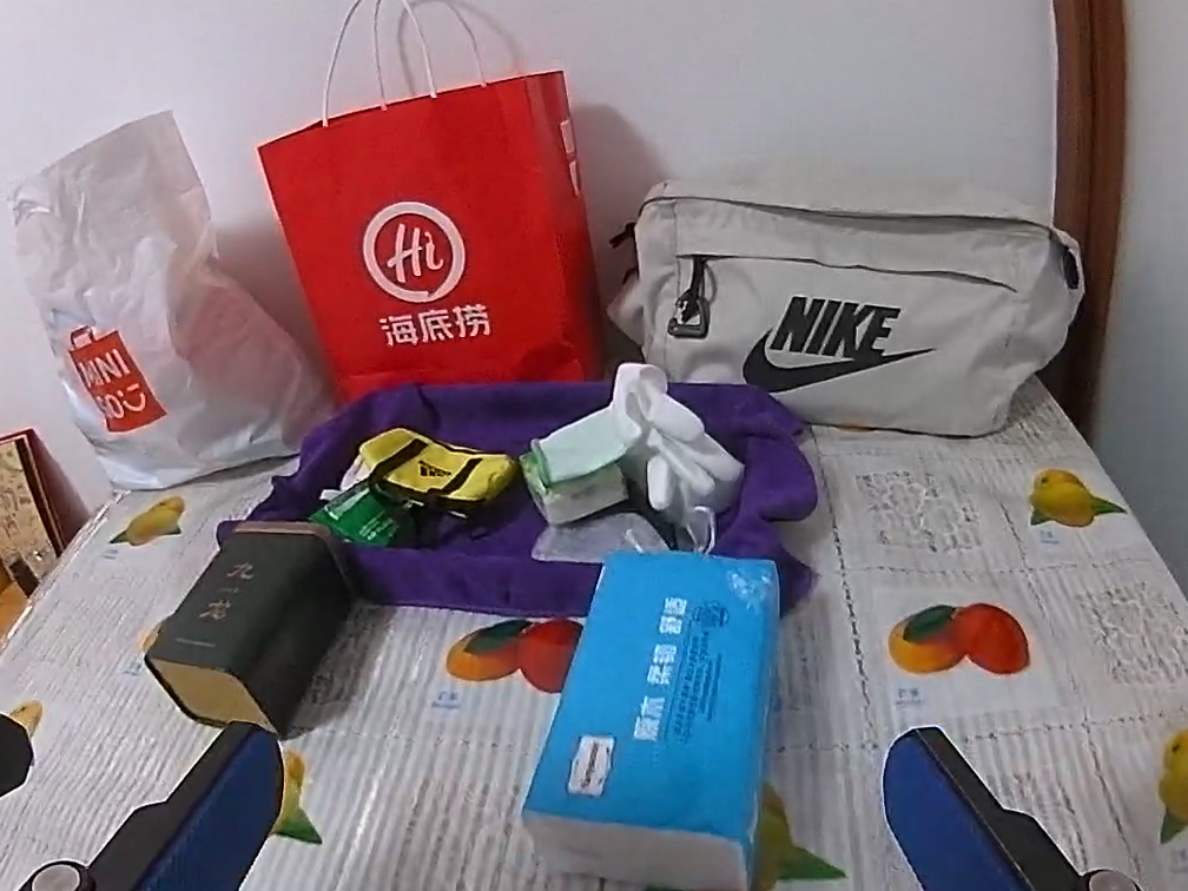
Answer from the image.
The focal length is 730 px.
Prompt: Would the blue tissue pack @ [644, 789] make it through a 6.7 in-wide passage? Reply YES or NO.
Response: YES

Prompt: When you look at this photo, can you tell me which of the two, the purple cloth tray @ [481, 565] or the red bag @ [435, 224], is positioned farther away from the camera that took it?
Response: the red bag

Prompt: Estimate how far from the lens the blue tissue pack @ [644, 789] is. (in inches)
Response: approx. 10.3 in

